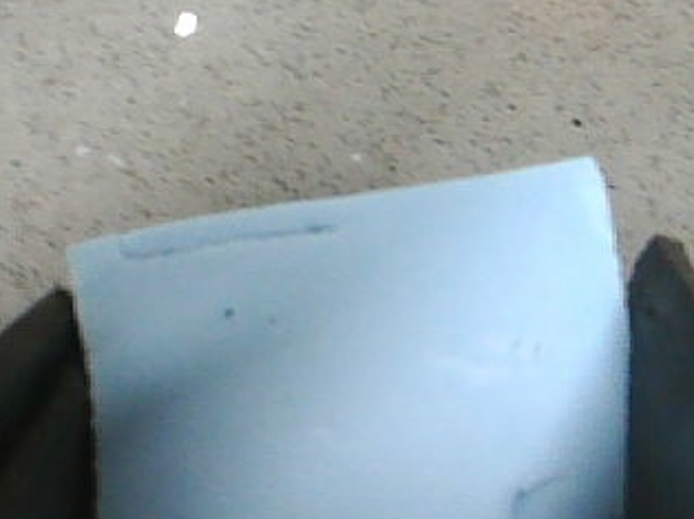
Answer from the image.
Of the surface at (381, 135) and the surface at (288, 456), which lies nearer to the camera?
The surface at (288, 456).

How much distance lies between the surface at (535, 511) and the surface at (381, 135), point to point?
253 millimeters.

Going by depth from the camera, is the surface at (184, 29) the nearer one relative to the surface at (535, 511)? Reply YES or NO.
NO.

